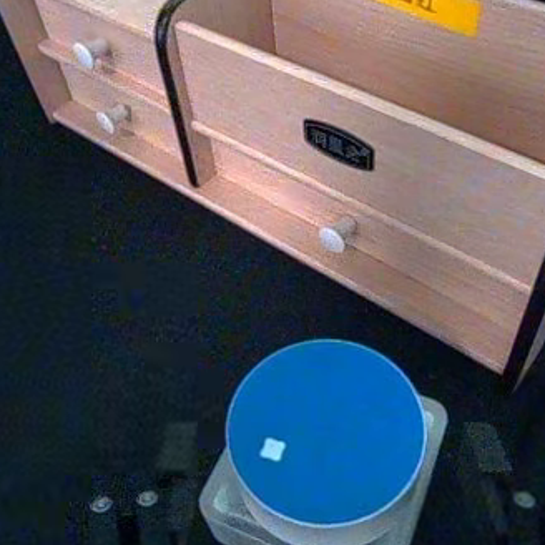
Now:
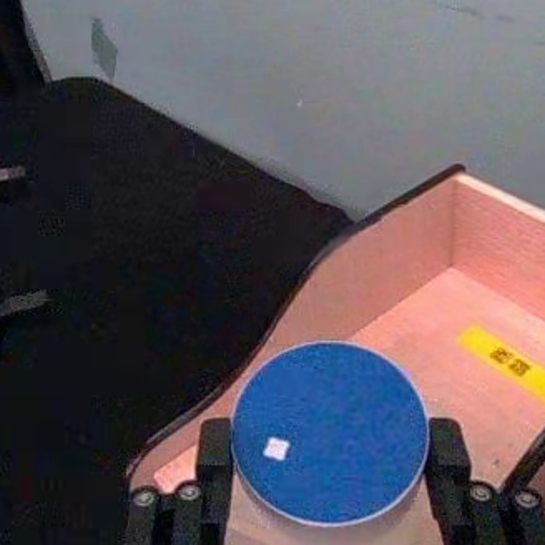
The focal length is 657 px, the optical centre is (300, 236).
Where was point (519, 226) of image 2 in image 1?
out of view
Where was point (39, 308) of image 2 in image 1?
out of view
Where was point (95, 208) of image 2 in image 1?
out of view
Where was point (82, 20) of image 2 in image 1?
out of view
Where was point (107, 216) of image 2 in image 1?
out of view
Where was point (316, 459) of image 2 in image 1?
moved
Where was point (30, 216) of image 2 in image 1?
out of view
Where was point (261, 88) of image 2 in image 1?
out of view
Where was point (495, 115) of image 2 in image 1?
out of view
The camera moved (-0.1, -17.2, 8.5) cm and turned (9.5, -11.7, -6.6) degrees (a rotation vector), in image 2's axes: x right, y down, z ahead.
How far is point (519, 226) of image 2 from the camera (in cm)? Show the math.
Same point in image 1: out of view, so can't triangulate
Estimated depth ≈ 27.8 cm
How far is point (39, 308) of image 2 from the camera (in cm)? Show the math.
Same point in image 1: out of view, so can't triangulate
Estimated depth ≈ 29.7 cm
